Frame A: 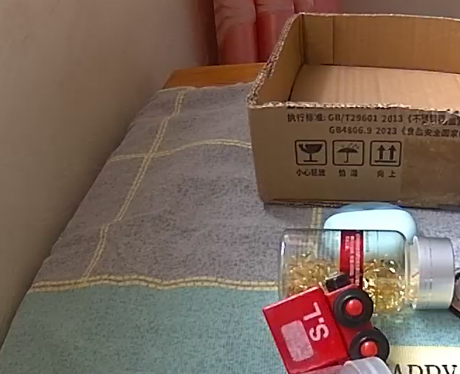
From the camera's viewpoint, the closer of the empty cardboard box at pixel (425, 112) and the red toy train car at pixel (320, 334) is the red toy train car.
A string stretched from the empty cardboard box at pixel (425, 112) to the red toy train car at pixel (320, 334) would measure 16.0 cm.
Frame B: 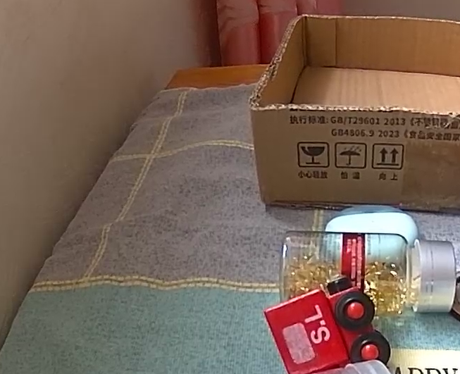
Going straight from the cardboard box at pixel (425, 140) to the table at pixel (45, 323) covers 26.5 cm.
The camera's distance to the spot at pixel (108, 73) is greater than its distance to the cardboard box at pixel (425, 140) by 18.7 cm.
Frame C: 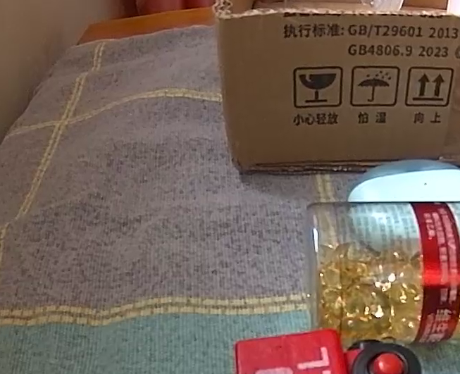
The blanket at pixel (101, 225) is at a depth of 22.7 cm.
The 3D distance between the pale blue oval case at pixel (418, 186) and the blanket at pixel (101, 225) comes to 13.4 cm.
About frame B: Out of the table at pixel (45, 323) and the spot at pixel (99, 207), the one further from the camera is the spot at pixel (99, 207).
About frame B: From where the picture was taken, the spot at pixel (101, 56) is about 48.5 cm away.
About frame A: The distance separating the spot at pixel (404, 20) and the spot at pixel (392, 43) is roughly 2.9 cm.
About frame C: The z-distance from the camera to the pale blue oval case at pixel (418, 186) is 19.6 cm.
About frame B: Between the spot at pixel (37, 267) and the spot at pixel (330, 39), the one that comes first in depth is the spot at pixel (37, 267).
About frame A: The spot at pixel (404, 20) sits 50.6 cm from the camera.
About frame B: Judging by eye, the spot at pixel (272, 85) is 38.5 cm from the camera.
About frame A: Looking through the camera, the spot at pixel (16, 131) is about 35.5 cm away.
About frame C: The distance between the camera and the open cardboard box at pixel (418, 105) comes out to 21.8 cm.
